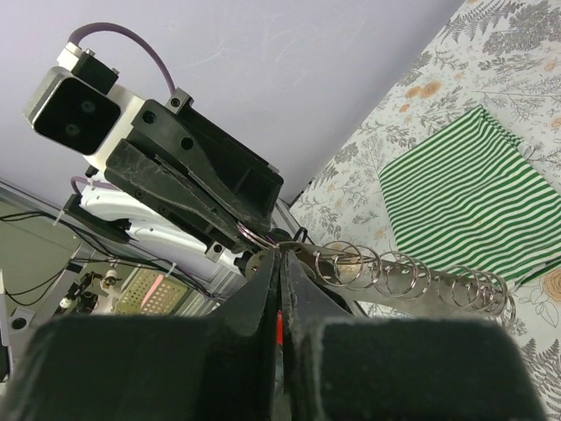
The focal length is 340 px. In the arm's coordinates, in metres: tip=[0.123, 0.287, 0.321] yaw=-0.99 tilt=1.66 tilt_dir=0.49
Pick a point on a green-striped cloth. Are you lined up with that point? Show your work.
Green-striped cloth: pixel (468, 203)
Going straight down, the gripper lands at: (535, 413)
Error right in the picture ≈ 0.038 m, after correcting for the viewing angle (in raw pixels, the point is left of the landing spot)
Error up in the picture ≈ 0.237 m
Picture right, in the arm's axes = (cos(yaw), sin(yaw)) = (cos(-0.99), sin(-0.99)) = (0.549, -0.836)
Picture up, in the arm's axes = (-sin(yaw), cos(yaw)) = (0.836, 0.549)
Move = error right × picture right + error up × picture up = 0.038 × (0.549, -0.836) + 0.237 × (0.836, 0.549) = (0.219, 0.098) m
Target = tip + move = (0.123, 0.287) + (0.219, 0.098) = (0.342, 0.385) m
Length of the move = √(0.219² + 0.098²) = 0.240 m
Lined up (within 0.02 m)? 0.240 ≥ 0.02, so no
